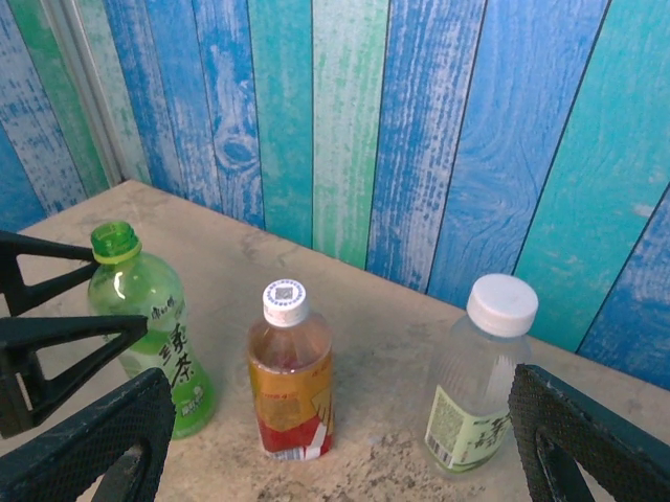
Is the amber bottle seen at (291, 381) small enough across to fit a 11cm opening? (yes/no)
yes
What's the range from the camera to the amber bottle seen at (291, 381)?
The amber bottle seen at (291, 381) sits about 28.9cm away.
